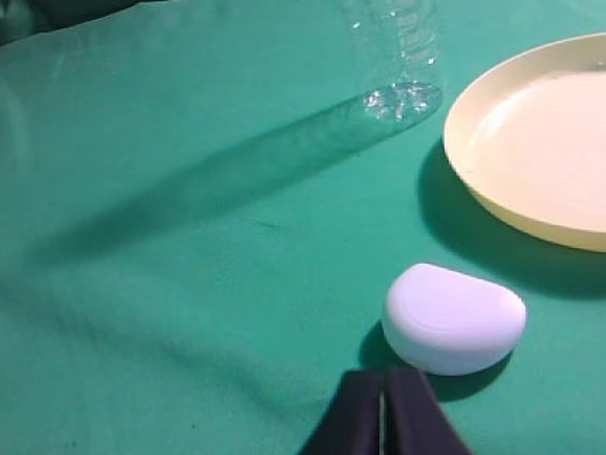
**aligned with the small white rounded case near (453, 318) within 1.3 in? Reply YES or NO.**
NO.

**Is the small white rounded case near (453, 318) still farther away than 3 in along the line the tool tip is pointing? Reply YES or NO.**
YES.

